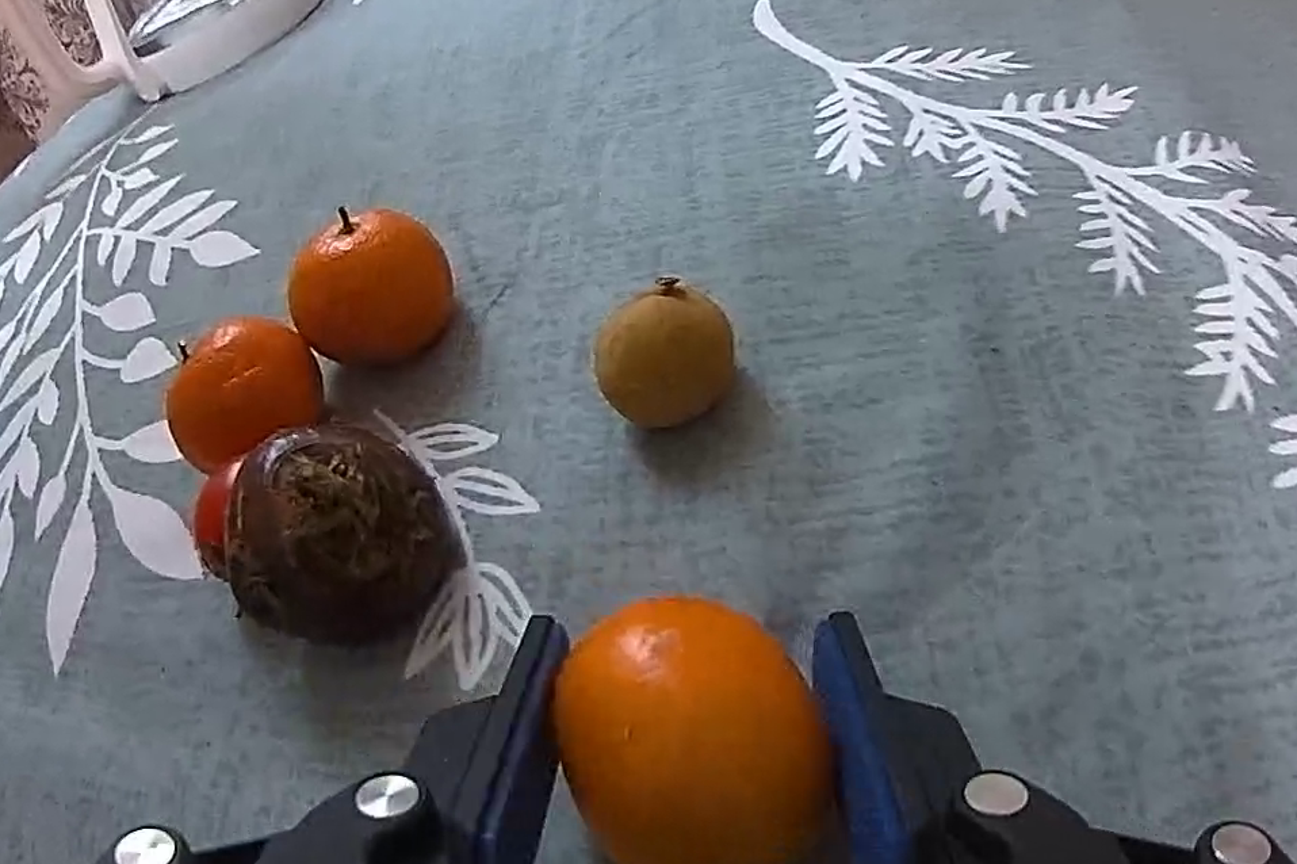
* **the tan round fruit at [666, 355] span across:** 1in
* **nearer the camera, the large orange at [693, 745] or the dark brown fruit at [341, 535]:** The large orange
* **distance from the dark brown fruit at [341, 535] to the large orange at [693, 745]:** 3in
